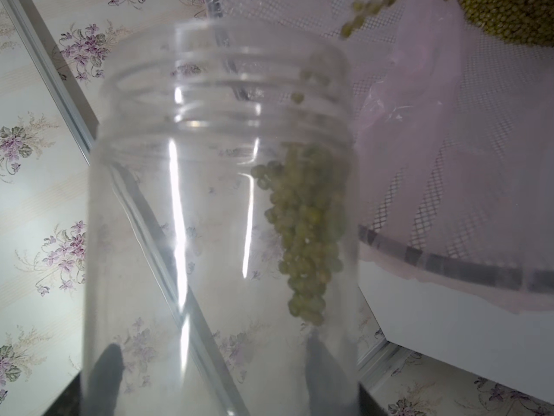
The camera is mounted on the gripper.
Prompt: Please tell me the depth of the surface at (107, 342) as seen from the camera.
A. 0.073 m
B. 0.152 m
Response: A. 0.073 m

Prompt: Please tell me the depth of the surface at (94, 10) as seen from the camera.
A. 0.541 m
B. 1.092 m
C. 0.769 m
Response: A. 0.541 m

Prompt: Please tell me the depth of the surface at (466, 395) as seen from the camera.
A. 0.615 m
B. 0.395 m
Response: A. 0.615 m

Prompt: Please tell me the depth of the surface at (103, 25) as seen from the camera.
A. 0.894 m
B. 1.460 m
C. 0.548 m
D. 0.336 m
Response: C. 0.548 m

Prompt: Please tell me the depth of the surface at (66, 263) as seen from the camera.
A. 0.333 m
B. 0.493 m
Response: B. 0.493 m

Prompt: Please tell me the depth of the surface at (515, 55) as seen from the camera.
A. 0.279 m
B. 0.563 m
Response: A. 0.279 m

